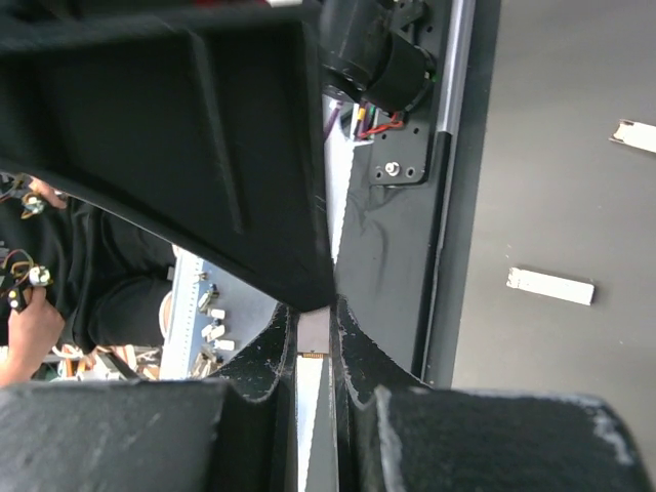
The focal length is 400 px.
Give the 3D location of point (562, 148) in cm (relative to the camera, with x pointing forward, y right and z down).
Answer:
(28.9, 17.0, -7.4)

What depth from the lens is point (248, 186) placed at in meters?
0.101

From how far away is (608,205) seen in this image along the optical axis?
263mm

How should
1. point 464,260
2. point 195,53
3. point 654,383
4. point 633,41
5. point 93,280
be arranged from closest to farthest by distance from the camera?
point 195,53
point 654,383
point 633,41
point 464,260
point 93,280

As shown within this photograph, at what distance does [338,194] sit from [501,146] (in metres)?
0.190

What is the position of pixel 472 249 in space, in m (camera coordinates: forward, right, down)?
(0.334, 0.120, 0.000)

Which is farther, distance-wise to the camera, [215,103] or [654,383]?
[654,383]

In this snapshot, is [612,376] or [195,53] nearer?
[195,53]

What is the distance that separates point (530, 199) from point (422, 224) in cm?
9.6

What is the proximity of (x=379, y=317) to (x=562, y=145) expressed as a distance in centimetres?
21.4

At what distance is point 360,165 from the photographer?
17.37 inches

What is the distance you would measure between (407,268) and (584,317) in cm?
15.1

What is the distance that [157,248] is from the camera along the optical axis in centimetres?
90.6

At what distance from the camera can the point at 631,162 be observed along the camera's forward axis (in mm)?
256

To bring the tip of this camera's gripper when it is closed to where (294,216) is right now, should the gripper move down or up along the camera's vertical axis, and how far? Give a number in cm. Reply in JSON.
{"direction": "up", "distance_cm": 2.9}

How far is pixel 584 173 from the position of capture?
0.275 m

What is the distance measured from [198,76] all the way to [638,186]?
0.910ft

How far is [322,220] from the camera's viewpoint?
112 millimetres

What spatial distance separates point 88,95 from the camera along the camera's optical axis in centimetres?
8.1

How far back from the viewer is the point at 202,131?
0.093 m

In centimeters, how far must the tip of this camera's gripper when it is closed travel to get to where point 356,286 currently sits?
27.8

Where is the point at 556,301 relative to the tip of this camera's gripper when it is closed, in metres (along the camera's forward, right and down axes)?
(0.131, 0.164, 0.017)

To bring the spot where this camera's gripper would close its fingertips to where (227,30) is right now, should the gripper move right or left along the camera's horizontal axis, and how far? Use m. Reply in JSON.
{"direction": "left", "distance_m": 0.018}

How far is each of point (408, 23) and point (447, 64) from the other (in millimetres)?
70

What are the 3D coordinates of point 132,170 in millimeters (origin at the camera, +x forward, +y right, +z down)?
(90, -44, -18)

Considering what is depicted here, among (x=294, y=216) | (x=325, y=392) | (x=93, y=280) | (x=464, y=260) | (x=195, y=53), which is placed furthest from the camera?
(x=93, y=280)

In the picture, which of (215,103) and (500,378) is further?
(500,378)
